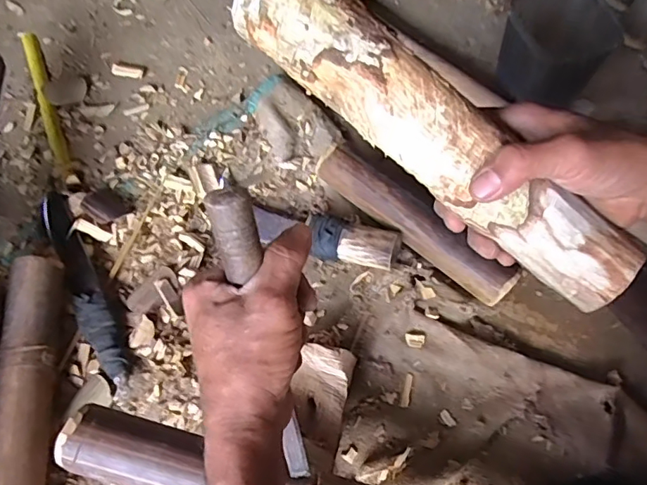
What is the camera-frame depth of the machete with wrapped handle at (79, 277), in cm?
57.3
